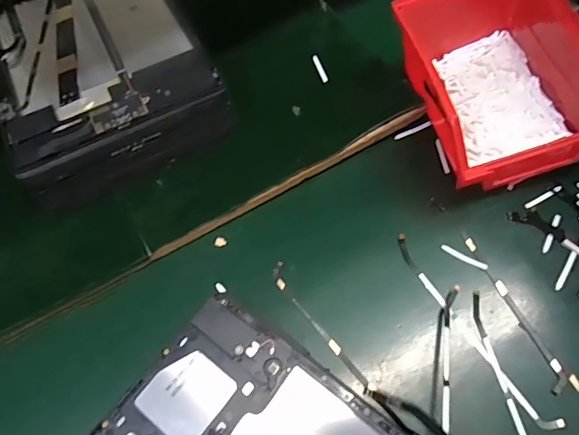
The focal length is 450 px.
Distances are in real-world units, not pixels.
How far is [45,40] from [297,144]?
0.216 metres

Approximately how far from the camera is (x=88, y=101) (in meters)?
0.320

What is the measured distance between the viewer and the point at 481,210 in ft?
1.035

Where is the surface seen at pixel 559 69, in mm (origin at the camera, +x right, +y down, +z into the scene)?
(193, -106, 311)

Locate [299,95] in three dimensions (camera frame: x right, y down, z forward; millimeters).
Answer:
(8, -99, 362)

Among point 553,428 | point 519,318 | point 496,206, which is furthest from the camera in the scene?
point 496,206

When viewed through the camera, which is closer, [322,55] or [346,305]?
[346,305]

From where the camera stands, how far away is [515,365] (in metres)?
0.268

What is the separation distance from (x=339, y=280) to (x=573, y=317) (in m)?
0.149

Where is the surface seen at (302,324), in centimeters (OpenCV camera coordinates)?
(0.9, 6.8, 28.9)

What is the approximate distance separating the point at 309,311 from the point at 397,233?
0.081 m

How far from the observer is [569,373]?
0.263 meters

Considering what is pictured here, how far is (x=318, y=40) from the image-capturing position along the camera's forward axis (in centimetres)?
39.0

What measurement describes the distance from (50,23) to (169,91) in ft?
0.455

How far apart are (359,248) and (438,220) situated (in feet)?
0.196

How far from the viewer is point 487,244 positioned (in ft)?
0.998

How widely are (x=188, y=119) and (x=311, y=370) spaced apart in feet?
0.617

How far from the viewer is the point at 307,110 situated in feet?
1.171

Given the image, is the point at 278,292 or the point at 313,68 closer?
the point at 278,292

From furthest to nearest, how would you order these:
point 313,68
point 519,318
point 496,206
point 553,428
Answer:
point 313,68, point 496,206, point 519,318, point 553,428

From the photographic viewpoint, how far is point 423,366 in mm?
272

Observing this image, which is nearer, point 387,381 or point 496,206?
point 387,381

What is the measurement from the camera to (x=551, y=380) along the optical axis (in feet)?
0.862
